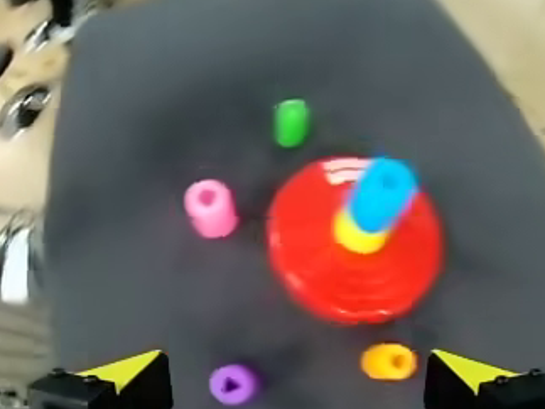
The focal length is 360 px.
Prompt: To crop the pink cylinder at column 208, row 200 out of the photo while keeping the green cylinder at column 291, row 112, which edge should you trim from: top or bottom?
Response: bottom

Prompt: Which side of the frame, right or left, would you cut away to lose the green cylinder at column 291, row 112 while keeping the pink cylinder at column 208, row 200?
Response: right

